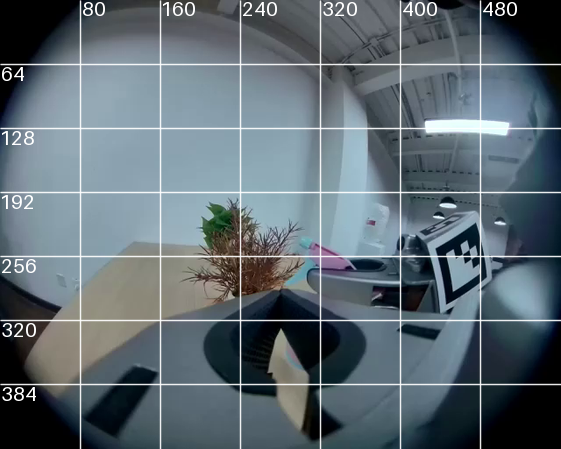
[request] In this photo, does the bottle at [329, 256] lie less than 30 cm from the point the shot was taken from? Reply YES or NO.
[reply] YES
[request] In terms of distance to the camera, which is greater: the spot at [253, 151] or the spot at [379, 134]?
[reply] The spot at [379, 134]
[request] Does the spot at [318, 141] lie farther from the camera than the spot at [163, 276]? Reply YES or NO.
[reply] YES
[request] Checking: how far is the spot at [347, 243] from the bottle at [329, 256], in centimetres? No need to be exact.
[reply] 118 cm
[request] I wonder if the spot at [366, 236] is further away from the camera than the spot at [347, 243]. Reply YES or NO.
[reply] YES
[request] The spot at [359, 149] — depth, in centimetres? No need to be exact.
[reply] 113 cm
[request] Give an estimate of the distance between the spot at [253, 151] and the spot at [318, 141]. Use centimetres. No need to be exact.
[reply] 66 cm
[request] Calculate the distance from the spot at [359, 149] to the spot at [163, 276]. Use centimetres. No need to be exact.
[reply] 177 cm
